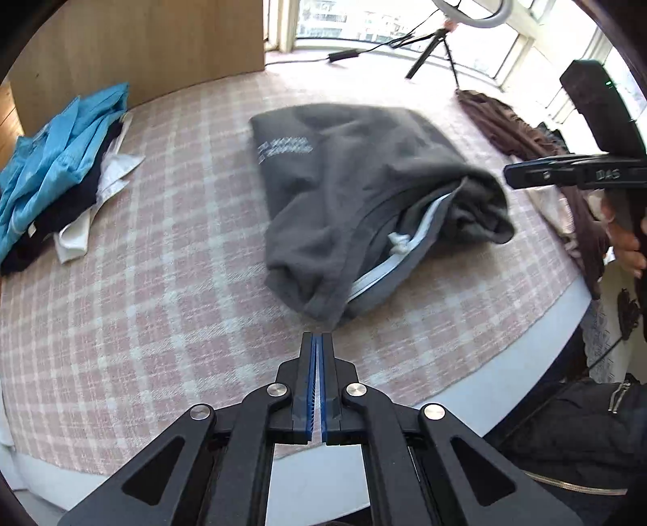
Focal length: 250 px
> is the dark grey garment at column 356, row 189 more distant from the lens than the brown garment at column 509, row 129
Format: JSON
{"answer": false}
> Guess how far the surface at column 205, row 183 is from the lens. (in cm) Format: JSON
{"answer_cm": 22.7}
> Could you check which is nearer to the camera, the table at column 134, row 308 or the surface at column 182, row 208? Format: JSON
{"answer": "table at column 134, row 308"}
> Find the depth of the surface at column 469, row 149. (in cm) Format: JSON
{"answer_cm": 32.0}
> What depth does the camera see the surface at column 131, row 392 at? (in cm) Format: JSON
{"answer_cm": 14.3}
